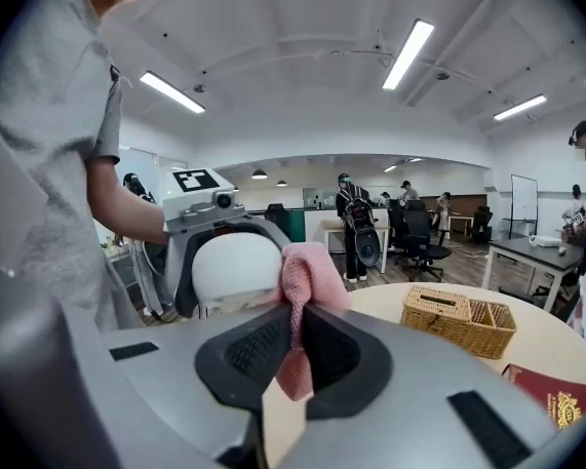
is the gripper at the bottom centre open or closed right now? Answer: It's mostly closed, with its jaws pinched on something.
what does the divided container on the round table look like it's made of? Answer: It looks like woven wicker or rattan.
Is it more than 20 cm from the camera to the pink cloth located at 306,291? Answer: no
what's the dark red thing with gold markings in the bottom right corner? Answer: a dark red booklet, like a passport
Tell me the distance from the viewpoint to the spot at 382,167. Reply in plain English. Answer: The camera depth at the spot at 382,167 is 414 cm.
